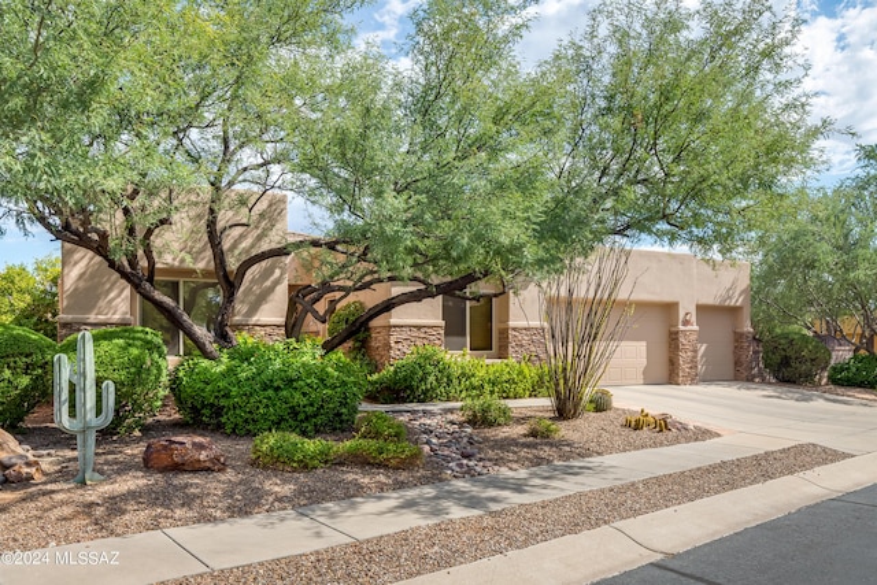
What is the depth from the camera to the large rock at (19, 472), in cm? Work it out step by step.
Edges: (0, 472), (43, 472)
Physical span across the line of sight ≈ 42.7 cm
Apparent span = 43 − 0 = 43 px
Focal length ≈ 720 px
Distance from the camera = focal length × physical span ÷ apparent span = 720 × 42.7 ÷ 43 = 715.0 cm
